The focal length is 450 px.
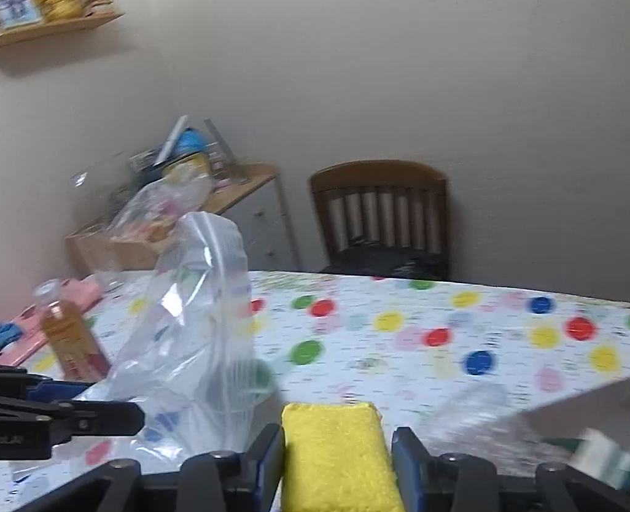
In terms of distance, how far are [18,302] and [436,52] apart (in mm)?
1276

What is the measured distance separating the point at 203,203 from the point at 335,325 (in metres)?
0.665

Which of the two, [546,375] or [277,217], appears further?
[277,217]

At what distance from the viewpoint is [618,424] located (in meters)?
0.307

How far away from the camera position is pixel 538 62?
1029 millimetres

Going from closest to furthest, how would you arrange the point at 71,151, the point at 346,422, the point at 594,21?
the point at 346,422, the point at 594,21, the point at 71,151

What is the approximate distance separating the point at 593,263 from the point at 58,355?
1.345 m

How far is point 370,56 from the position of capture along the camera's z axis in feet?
3.991

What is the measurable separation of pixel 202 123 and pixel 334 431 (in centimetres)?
154.3

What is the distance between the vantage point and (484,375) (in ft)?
1.594

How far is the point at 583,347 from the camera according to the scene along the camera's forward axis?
0.483 metres

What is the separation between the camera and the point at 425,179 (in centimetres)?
121.6

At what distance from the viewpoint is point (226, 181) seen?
4.705ft

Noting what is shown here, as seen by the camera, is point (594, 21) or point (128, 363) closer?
point (128, 363)

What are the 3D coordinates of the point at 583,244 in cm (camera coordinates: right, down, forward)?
(77.9, -5.9, 118.1)

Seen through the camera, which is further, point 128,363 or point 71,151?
point 71,151

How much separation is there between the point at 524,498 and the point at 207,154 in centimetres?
145.1

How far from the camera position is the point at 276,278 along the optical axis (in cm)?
82.2

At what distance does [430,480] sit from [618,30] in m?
1.274

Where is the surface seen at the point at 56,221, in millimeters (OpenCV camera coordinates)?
(-710, -120, 1122)

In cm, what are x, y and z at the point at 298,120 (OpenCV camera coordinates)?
(-5.5, -42.7, 139.2)

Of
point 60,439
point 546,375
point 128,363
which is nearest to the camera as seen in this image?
point 60,439

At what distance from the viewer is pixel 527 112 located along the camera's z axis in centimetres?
110.2
